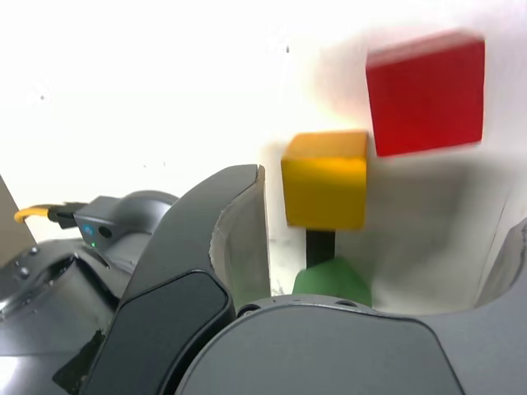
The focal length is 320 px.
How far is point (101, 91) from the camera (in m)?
0.21
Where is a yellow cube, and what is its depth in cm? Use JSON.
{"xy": [324, 164], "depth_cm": 15.0}
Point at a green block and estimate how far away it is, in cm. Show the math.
Location: (330, 279)
Edge pixels: (299, 272), (366, 284)
Size in pixels = √((366 - 299)² + (284 - 272)²) = 68 px
True size ≈ 4.8 cm
Depth = focal length · true size / size in pixels = 320 · 4.8 / 68 = 22.6 cm
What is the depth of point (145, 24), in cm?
18.1
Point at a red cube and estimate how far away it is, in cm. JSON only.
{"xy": [425, 82], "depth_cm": 12.2}
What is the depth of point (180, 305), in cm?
6.7
